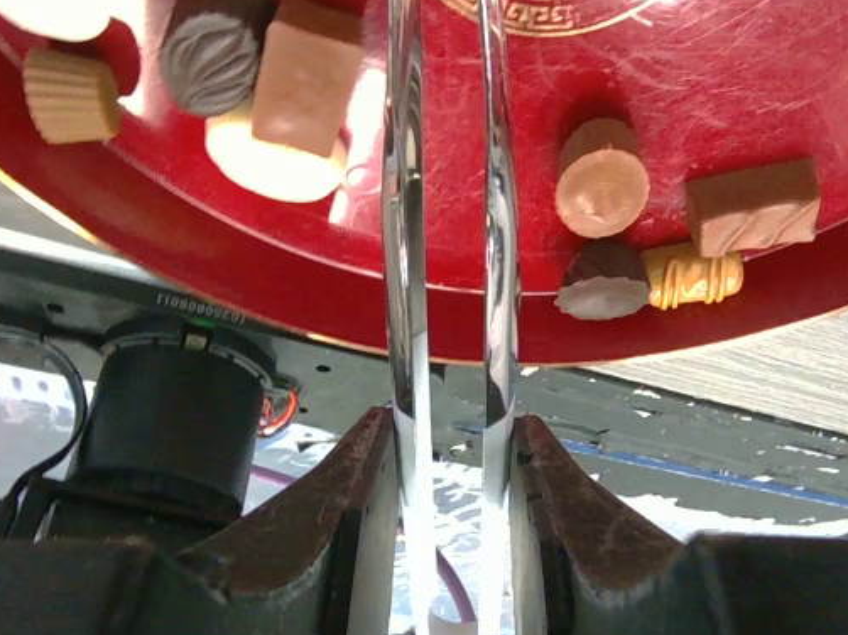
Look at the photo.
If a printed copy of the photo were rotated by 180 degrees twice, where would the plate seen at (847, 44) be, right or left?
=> right
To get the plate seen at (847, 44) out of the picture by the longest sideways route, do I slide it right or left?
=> left
